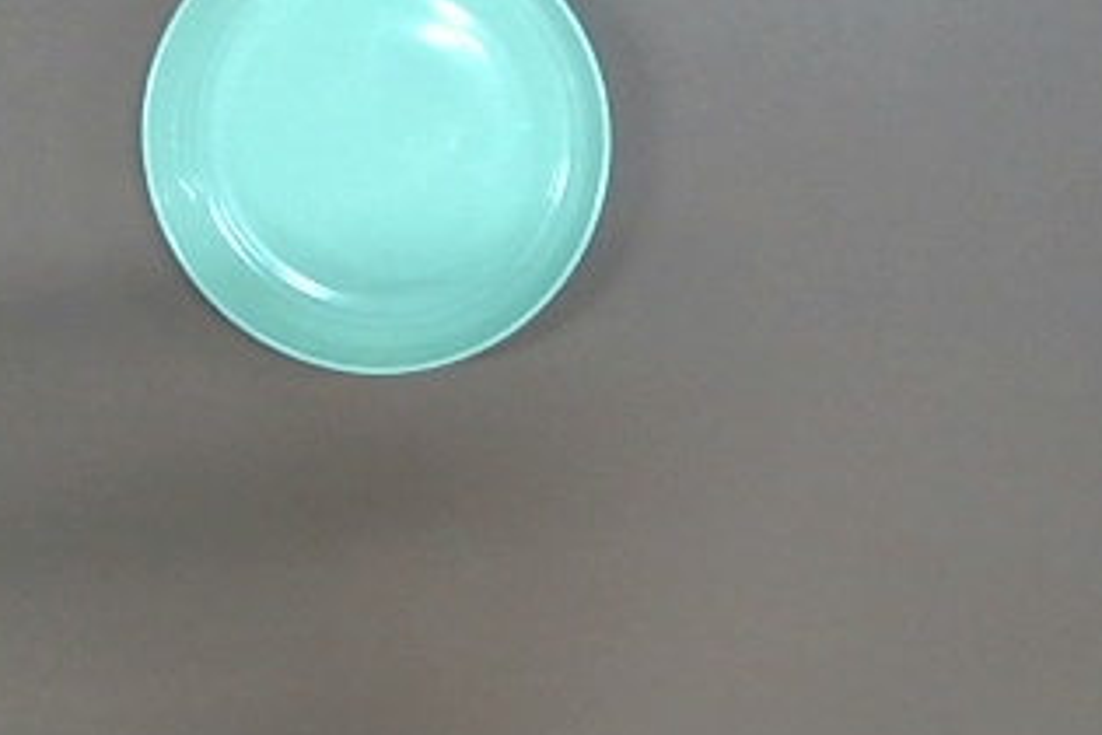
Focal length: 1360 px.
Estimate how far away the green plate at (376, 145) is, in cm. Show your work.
Real size: about 19.7 cm
Edge pixels: (141, 138), (606, 138)
Size in pixels = 606 - 141 = 465 px
Depth = focal length * real size / size in pixels = 1360 * 19.7 / 465 = 57.6 cm
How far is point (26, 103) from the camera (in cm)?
59.7
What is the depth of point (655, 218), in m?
0.597
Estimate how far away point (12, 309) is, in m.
0.616
